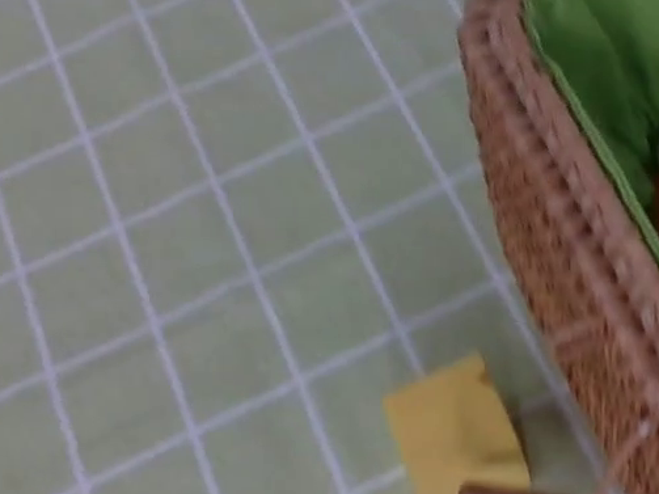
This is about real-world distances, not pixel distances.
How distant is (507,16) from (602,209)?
0.067m

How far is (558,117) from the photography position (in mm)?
305

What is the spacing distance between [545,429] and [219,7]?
0.845 ft

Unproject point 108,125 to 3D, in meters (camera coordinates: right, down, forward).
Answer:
(-0.091, -0.051, 0.535)

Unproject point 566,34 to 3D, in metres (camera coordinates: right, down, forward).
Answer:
(0.068, -0.062, 0.340)

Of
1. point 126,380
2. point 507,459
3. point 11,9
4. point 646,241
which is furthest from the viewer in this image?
point 11,9

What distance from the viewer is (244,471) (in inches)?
16.88

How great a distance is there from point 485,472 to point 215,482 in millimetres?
105

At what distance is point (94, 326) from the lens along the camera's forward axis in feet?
1.574

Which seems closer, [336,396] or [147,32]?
[336,396]

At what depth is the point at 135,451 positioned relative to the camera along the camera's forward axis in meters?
0.444

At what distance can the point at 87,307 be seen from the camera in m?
0.485

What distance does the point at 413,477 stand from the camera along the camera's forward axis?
0.386 meters

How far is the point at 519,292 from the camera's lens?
434 mm

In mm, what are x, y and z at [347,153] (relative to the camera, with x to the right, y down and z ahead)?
(8, -38, 494)

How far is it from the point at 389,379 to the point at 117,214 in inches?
5.60

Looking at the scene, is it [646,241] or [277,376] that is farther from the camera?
[277,376]

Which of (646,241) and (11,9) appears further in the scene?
(11,9)

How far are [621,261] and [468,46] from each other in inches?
3.25

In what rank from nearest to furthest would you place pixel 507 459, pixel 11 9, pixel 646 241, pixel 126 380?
pixel 646 241, pixel 507 459, pixel 126 380, pixel 11 9

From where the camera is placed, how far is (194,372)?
0.456m

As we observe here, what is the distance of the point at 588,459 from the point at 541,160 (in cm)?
13.4

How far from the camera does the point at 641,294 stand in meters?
0.280
